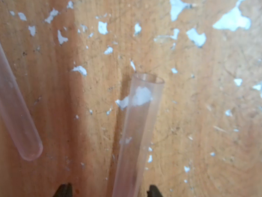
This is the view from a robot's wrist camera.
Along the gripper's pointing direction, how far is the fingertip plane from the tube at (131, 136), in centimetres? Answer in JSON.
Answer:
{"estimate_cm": 1.9}
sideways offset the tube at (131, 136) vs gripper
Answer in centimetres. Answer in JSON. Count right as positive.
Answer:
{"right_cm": 1.1}
